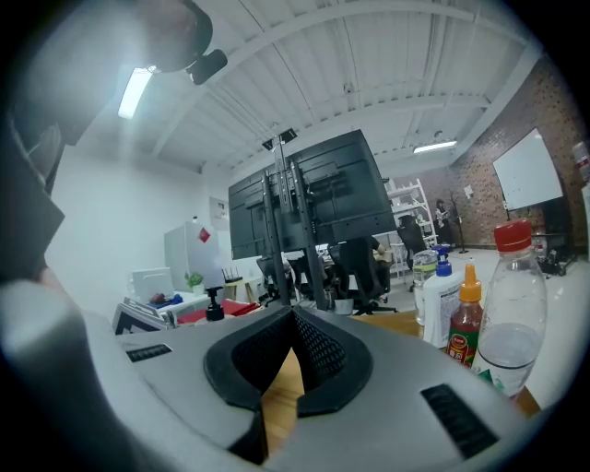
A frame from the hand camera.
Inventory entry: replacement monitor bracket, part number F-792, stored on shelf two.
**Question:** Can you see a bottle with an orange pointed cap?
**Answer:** Yes, on the right.

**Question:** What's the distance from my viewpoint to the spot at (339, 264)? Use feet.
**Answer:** 5.3 ft

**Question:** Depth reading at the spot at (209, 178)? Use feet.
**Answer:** 8.1 ft

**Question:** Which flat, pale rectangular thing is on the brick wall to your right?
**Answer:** Whiteboard

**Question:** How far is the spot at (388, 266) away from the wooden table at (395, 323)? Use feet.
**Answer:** 4.6 ft

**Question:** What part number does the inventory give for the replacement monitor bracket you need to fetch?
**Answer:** Part number F-792

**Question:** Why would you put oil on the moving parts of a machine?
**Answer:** Oil reduces friction, so the parts move smoothly and wear down more slowly.

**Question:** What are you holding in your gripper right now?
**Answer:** I am not holding anything in my gripper.

